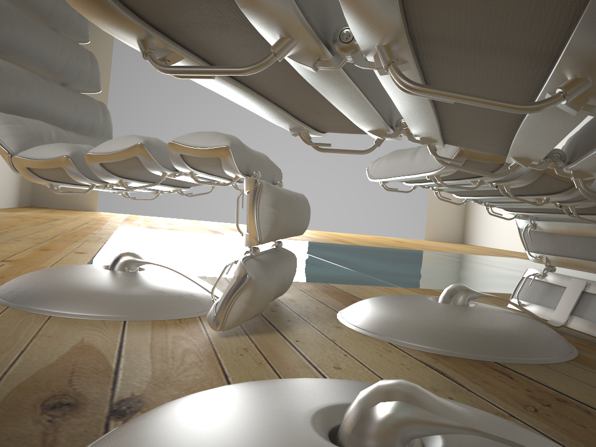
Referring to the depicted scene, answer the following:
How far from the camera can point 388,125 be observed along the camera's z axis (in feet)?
1.89

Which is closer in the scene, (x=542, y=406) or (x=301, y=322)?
(x=542, y=406)

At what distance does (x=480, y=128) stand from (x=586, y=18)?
0.88ft

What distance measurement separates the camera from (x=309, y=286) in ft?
5.72

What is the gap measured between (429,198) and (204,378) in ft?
23.7

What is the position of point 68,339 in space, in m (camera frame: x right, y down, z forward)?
(-0.38, 0.22, 0.85)

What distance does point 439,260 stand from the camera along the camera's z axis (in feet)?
11.8

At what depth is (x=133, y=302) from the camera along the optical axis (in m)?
1.06

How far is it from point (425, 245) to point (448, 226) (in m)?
2.01

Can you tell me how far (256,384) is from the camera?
582mm

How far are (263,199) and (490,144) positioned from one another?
492 mm

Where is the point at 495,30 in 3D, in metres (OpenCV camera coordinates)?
(0.09, -0.08, 0.24)

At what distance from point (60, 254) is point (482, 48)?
6.46 ft

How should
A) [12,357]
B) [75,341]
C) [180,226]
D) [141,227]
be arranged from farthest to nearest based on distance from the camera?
[180,226] > [141,227] > [75,341] > [12,357]

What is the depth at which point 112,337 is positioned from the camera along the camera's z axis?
888 mm

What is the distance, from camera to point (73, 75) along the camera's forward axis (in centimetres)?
143

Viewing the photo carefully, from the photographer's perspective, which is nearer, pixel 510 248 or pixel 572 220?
pixel 572 220

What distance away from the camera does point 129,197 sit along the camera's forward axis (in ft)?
4.70

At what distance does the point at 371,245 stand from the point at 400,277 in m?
2.49

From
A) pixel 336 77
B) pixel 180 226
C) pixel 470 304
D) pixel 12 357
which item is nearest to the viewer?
pixel 336 77

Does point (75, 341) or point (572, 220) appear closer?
point (75, 341)

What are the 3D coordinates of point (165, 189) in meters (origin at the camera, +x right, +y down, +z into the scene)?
(-0.34, -0.05, 1.34)

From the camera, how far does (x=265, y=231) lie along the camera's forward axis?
0.95 meters
